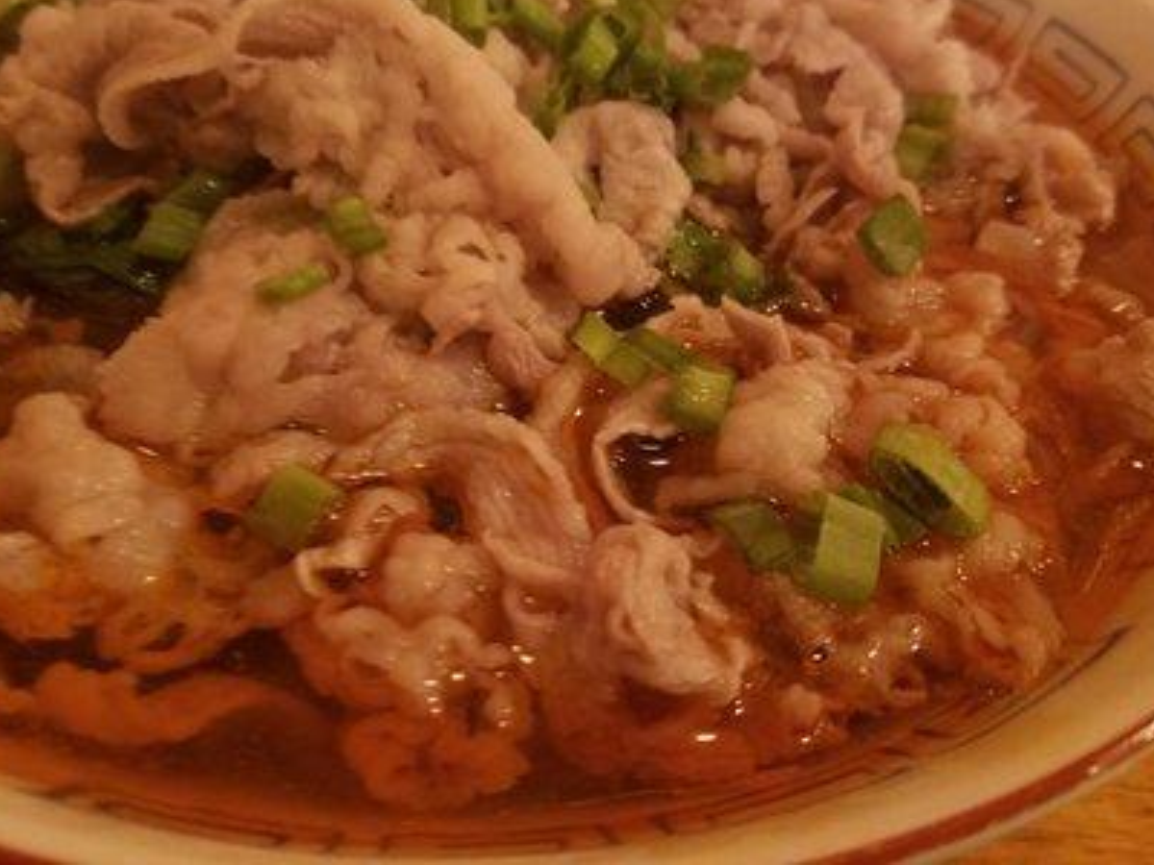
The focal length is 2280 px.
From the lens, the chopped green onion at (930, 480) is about 257 millimetres away.
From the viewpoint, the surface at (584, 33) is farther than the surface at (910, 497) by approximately 40 millimetres.
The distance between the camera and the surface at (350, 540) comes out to 257 millimetres.
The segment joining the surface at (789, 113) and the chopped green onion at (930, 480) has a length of 72 millimetres.
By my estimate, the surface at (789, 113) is 312 millimetres from the camera.
